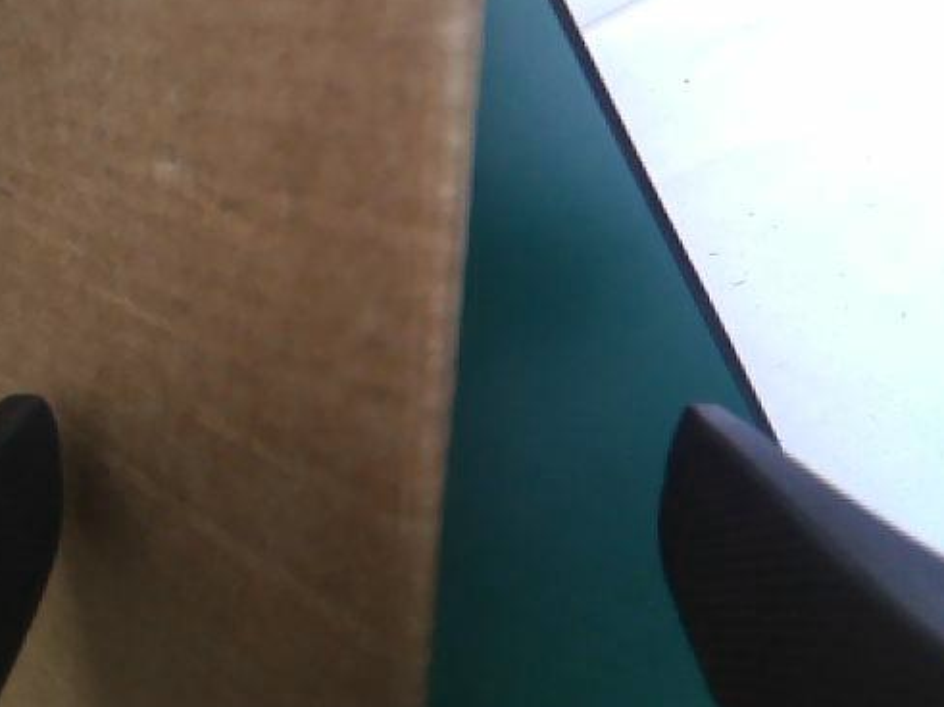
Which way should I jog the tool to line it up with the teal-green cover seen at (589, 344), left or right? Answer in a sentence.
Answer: I'm going with right.
